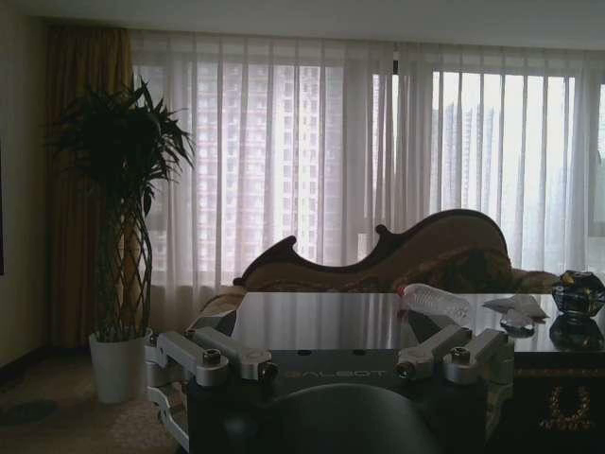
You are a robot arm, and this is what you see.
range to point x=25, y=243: 241.3 cm
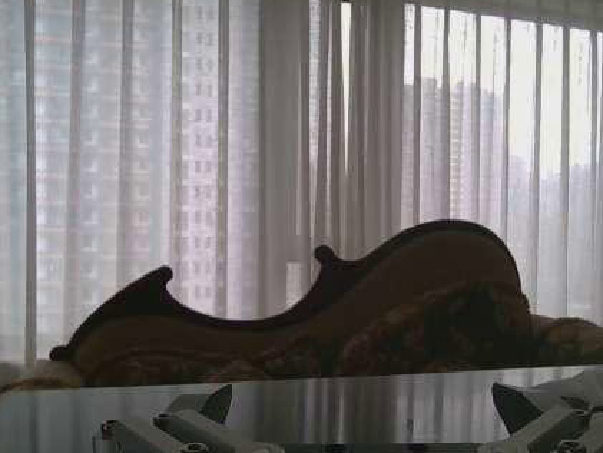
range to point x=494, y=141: 285.7 cm
